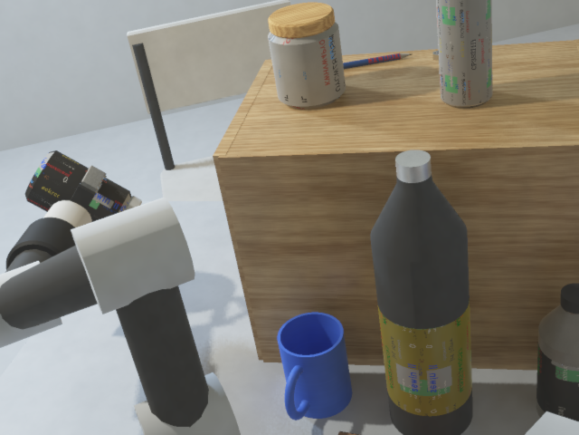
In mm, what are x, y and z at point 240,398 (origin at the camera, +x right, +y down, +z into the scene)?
(-57, 207, 909)

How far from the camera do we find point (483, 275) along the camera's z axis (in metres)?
0.821

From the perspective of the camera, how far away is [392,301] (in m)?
0.731

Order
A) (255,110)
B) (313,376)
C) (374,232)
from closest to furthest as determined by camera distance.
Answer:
(374,232), (313,376), (255,110)

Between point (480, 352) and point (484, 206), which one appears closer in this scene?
point (484, 206)

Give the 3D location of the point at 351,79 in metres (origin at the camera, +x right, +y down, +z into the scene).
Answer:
(0.072, -0.160, 0.918)

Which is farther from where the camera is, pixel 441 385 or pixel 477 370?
pixel 477 370

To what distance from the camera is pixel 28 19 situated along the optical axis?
10.792ft

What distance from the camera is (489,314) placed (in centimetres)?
84.8

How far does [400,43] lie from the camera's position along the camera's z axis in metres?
3.676

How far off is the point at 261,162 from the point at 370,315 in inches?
8.62

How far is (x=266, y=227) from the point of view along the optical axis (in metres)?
0.841

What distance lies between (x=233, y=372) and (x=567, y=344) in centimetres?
39.1

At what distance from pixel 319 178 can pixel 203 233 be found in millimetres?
455

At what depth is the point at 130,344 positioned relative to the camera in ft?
1.999

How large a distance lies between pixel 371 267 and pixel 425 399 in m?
0.147

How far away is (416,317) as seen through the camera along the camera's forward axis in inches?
28.60

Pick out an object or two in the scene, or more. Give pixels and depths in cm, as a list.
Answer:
- bottle (423, 304): 71.6 cm
